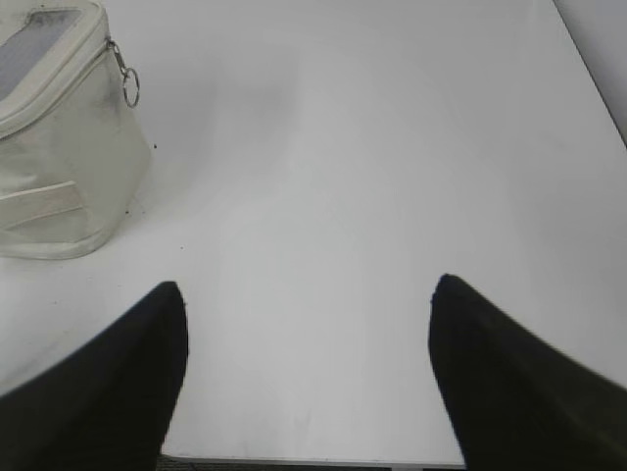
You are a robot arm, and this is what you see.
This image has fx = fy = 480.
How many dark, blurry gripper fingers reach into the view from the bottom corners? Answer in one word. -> Two
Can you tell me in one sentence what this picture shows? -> A pale fabric bag or pouch with a ring-shaped pull sits at the upper left of a mostly bare white surface, with two dark, blurry gripper fingers in the foreground.
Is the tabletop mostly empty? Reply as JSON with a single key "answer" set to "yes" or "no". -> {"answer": "yes"}
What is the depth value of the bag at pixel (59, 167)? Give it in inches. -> 12.0 in
